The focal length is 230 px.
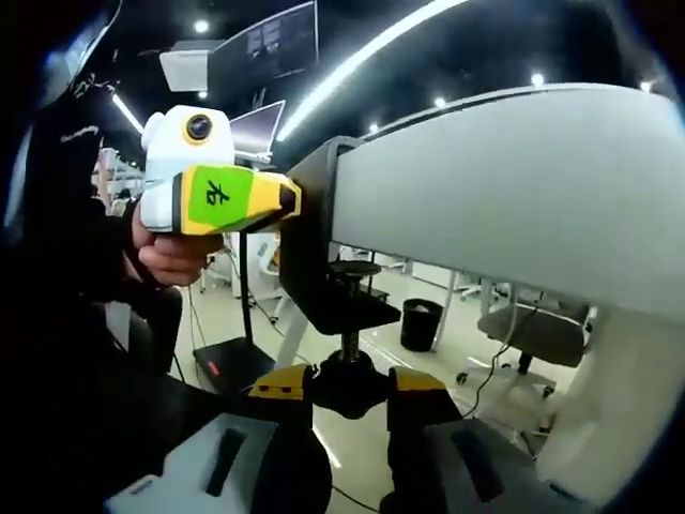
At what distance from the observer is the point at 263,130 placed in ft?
2.176

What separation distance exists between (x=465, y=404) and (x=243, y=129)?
1.529 m

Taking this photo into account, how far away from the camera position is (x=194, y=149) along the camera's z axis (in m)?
0.118

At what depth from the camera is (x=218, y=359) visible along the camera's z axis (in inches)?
33.74

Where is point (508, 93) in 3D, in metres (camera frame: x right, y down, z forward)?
(2.038, -2.127, 1.811)

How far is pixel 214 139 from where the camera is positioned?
131mm

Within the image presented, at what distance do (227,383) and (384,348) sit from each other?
963 mm

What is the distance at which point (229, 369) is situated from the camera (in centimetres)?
80.6

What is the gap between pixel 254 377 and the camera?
2.620 ft

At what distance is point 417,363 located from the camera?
1.178 meters

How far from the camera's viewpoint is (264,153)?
648 mm

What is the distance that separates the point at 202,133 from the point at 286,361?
77.3cm

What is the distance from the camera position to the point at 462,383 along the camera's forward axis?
3.128 feet

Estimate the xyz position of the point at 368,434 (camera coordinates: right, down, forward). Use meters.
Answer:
(0.062, 0.669, 0.659)

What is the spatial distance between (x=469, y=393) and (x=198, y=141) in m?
1.281

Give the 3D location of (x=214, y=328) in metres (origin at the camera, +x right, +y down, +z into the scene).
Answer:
(-0.943, 0.488, 1.285)

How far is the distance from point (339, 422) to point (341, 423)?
0.012 meters
